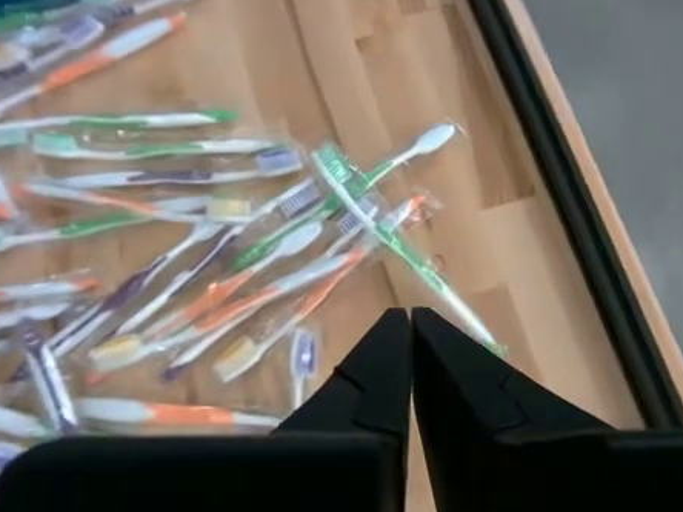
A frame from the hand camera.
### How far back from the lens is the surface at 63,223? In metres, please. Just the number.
0.369

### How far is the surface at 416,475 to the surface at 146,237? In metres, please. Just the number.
0.244

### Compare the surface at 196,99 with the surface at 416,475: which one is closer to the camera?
surface at 416,475

